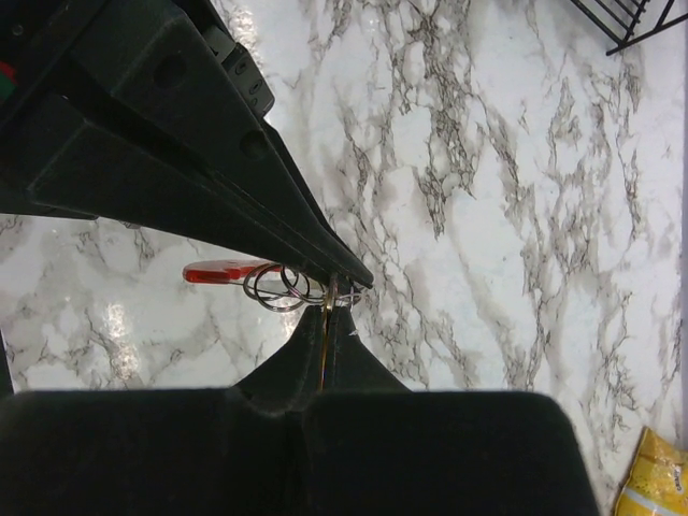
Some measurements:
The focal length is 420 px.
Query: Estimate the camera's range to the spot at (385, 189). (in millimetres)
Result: 397
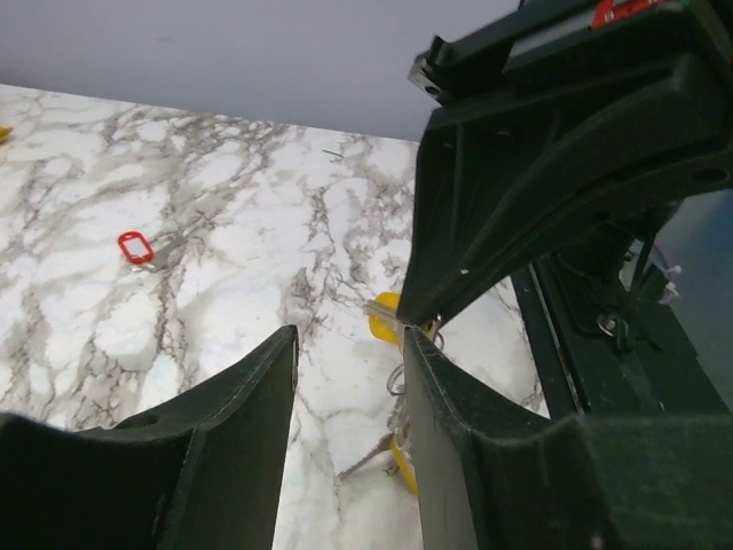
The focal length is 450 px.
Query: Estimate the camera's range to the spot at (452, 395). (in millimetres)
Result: 88
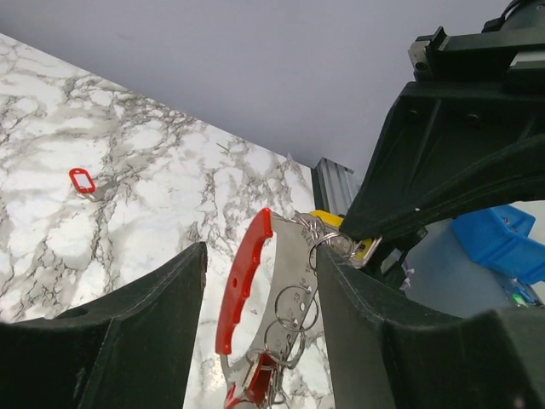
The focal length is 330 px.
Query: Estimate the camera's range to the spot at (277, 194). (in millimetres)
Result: 620
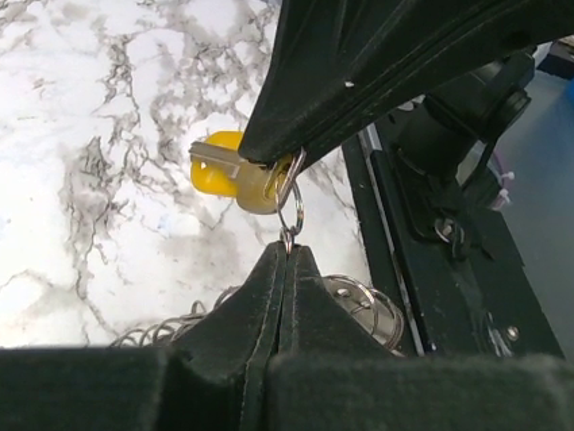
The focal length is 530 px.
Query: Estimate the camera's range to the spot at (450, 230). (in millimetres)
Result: 453
